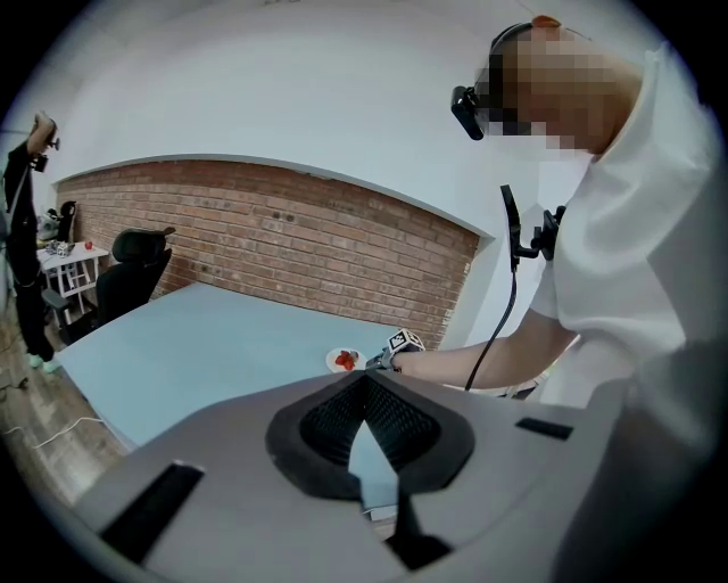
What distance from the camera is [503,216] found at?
29.11 inches

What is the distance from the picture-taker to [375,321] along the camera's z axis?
96.4 cm

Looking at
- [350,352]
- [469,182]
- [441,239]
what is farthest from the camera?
[441,239]

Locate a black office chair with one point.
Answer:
(131, 263)

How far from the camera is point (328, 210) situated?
0.770 metres

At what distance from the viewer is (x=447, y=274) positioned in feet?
3.125

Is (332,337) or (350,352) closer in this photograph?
(350,352)

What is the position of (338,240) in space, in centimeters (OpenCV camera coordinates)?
(-12.5, -24.0, 81.8)

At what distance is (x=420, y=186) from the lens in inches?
26.03

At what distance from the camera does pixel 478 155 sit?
2.096 feet

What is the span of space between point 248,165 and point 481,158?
1169 millimetres

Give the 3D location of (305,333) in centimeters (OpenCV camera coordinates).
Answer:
(-24.2, 18.0, 67.9)

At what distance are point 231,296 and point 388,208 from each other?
90.7cm

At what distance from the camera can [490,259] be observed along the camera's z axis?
32.28 inches

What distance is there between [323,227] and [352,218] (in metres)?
0.145

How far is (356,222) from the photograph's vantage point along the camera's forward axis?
2.642 ft

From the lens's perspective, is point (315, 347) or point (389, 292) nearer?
point (315, 347)

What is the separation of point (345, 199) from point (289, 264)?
1.376 feet

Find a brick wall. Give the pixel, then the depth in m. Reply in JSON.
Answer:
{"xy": [286, 245], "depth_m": 0.786}
